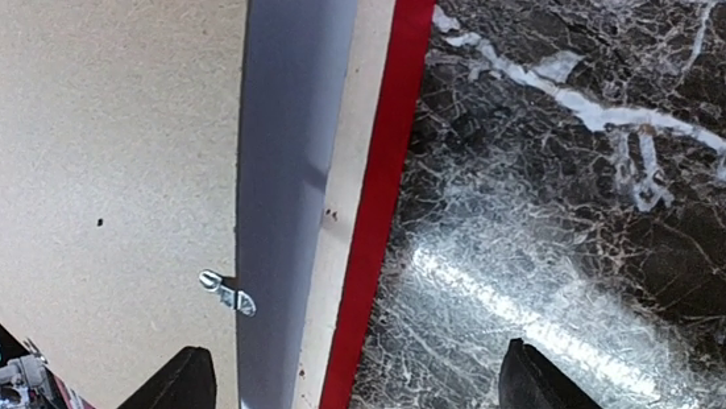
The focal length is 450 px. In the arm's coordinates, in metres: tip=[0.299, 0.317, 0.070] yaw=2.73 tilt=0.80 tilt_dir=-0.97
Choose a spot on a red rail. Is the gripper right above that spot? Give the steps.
Red rail: at (407, 90)
Where the gripper would land: (475, 296)
Gap right in the image: about -0.024 m
Gap up in the image: about 0.066 m
Image right, in the arm's axes = (cos(yaw), sin(yaw)) = (cos(2.73), sin(2.73)) = (-0.916, 0.400)
Image up, in the arm's axes = (-sin(yaw), cos(yaw)) = (-0.400, -0.916)
Move = gap right * image right + gap up * image up = -0.024 * (-0.916, 0.400) + 0.066 * (-0.400, -0.916) = (-0.004, -0.070) m
Goal = tip + move = (0.299, 0.317) + (-0.004, -0.070) = (0.295, 0.247) m
Distance to move = sqrt((-0.004)^2 + (-0.070)^2) = 0.070 m
Lined up (within 0.02 m)? 0.070 >= 0.02, so no
